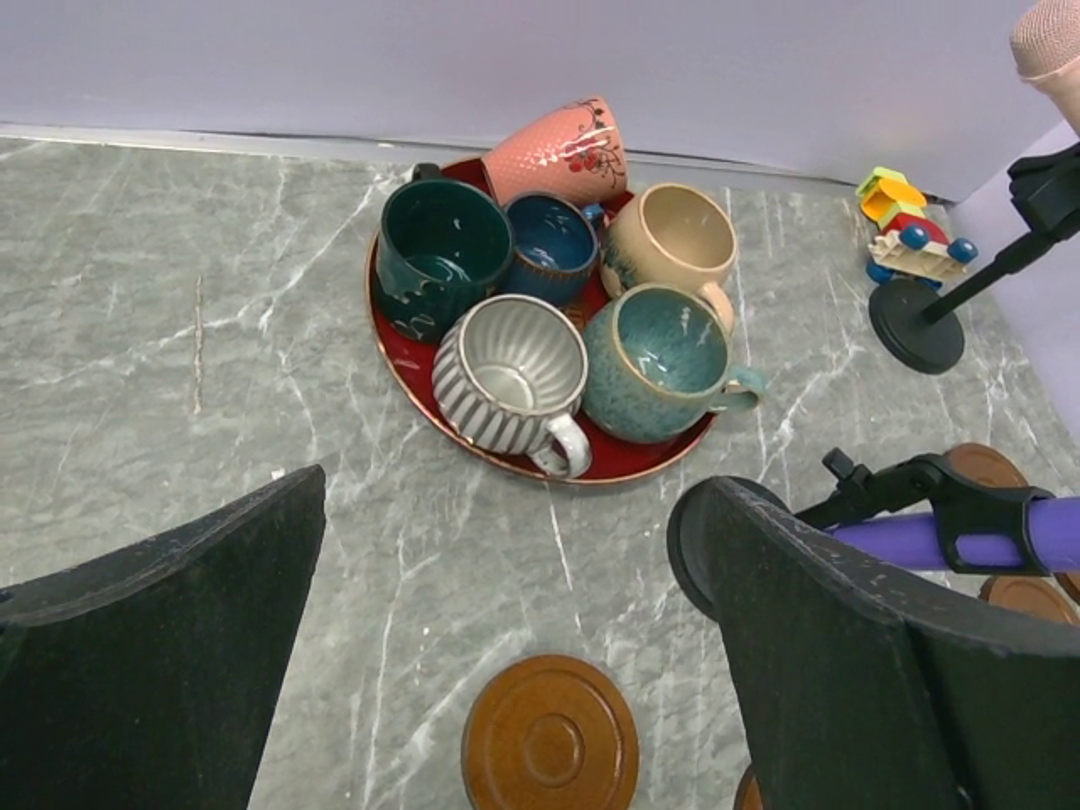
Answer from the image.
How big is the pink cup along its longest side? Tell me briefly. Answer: Roughly 105 millimeters.
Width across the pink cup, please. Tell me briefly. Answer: Best guess: 66 millimeters.
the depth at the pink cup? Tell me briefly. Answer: 506 millimeters.
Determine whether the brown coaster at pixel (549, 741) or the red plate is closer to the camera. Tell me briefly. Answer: Going with the brown coaster.
